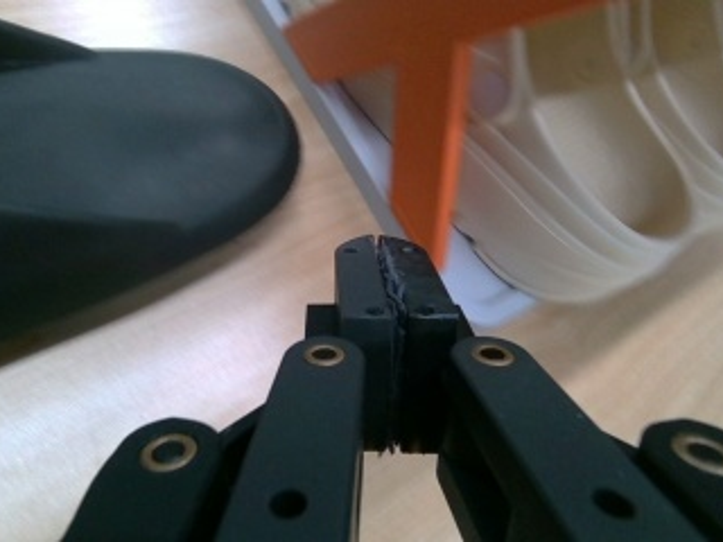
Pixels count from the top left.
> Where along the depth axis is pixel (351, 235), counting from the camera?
219 millimetres
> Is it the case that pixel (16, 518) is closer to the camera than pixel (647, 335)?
yep
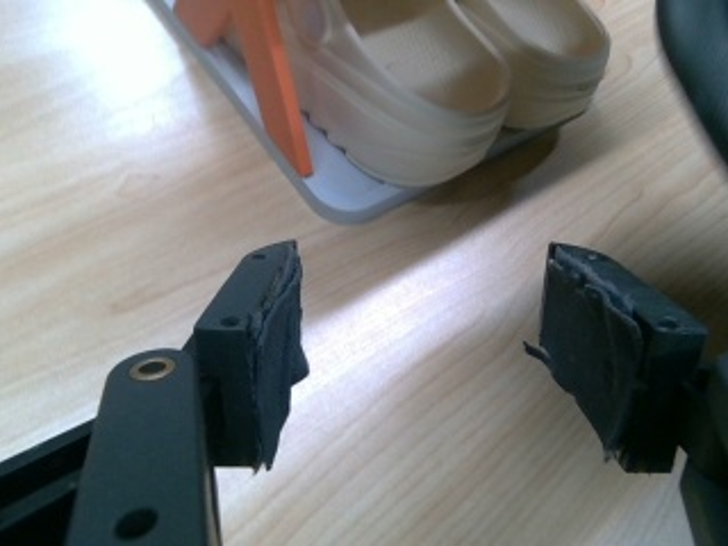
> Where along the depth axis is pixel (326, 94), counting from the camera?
253 millimetres
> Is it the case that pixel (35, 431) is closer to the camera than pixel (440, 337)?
yep
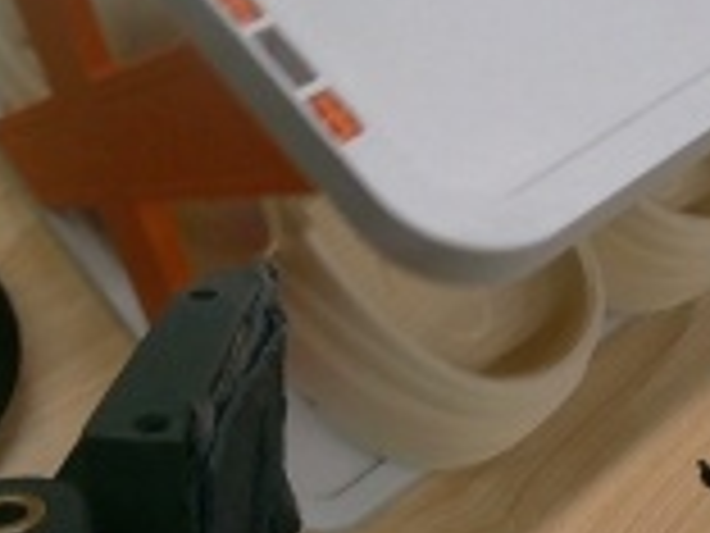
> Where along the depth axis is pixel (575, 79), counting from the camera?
174 millimetres
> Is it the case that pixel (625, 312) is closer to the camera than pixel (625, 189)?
nope
